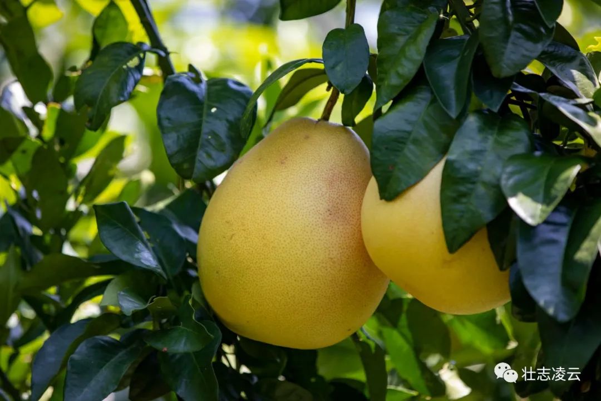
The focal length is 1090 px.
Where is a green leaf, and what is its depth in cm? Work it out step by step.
Pixel: (478, 172)
Edge pixels: (449, 250), (499, 116)
Apparent size = √((499 - 449)² + (250 - 116)²) = 143 px
Actual size ≈ 10.2 cm
Depth = focal length · actual size / apparent size = 1090 · 10.2 / 143 = 77.7 cm
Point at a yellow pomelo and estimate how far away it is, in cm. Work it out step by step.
Pixel: (291, 239)
Edge pixels: (280, 343), (306, 118)
Apparent size = √((306 - 280)² + (343 - 118)²) = 226 px
Actual size ≈ 18.6 cm
Depth = focal length · actual size / apparent size = 1090 · 18.6 / 226 = 89.7 cm
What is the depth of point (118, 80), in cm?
97.6
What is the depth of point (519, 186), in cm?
74.2
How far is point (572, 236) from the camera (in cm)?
74.0
